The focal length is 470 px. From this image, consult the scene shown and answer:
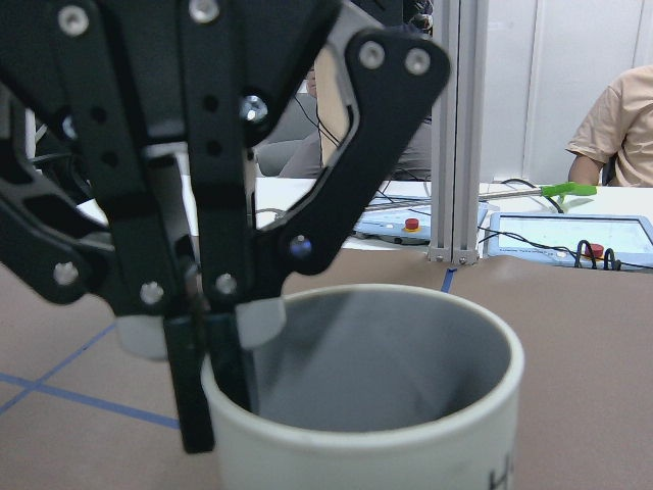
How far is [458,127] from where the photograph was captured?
60.0cm

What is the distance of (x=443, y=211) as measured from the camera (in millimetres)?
653

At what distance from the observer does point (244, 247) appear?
119mm

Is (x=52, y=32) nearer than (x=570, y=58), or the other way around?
(x=52, y=32)

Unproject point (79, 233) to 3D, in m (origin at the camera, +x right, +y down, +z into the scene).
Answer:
(-0.071, -0.003, 0.135)

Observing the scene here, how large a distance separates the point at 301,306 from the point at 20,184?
0.314ft

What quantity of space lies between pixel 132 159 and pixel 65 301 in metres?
0.046

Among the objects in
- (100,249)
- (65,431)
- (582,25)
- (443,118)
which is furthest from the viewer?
(582,25)

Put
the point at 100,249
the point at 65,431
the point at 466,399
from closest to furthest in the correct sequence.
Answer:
1. the point at 100,249
2. the point at 466,399
3. the point at 65,431

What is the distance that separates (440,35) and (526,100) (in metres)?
1.986

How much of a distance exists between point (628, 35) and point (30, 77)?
2.570 metres

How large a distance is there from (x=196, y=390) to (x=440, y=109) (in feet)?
1.780

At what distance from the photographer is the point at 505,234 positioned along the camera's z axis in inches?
36.83

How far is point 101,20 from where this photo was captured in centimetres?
10.0

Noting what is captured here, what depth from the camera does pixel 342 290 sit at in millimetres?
178

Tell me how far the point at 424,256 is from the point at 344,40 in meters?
0.618

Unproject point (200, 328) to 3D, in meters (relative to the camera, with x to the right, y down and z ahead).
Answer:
(-0.035, 0.023, 0.130)

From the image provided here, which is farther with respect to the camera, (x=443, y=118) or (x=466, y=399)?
(x=443, y=118)

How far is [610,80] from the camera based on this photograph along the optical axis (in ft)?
7.117

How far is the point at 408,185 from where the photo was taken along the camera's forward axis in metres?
1.313

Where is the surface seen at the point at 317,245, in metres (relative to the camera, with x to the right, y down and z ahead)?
(-0.003, 0.001, 0.123)

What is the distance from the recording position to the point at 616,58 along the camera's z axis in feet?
6.971

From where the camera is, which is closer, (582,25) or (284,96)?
(284,96)
